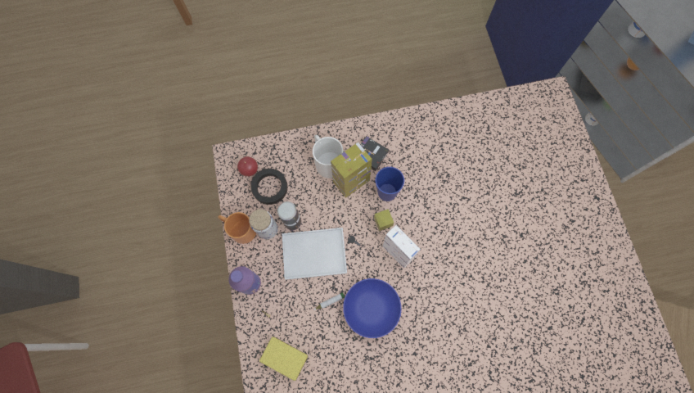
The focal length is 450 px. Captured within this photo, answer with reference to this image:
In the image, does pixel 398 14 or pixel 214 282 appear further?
pixel 398 14

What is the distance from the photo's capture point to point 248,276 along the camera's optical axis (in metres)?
1.209

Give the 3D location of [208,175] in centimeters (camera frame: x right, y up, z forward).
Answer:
(-73.0, 11.0, 238.8)

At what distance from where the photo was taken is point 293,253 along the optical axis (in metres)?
1.345

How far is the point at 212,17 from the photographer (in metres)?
2.687

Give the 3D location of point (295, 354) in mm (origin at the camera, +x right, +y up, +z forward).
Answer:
(-140, -432, 1239)

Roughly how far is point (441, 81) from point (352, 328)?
1.712 metres

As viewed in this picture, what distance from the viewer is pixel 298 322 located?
128.8 centimetres

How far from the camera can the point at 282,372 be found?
4.025 feet

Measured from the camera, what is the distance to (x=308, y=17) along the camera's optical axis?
105.33 inches

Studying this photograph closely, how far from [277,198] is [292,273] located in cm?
22.8

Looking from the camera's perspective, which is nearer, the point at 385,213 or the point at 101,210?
the point at 385,213

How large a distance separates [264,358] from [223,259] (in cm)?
109.5

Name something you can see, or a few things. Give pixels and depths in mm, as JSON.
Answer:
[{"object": "box", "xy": [351, 169], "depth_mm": 1232}, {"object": "mug", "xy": [326, 154], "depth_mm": 1437}]

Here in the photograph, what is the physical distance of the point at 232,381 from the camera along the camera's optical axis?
2.084 m

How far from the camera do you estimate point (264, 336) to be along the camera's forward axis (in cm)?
127.9

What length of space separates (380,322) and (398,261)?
17.9cm
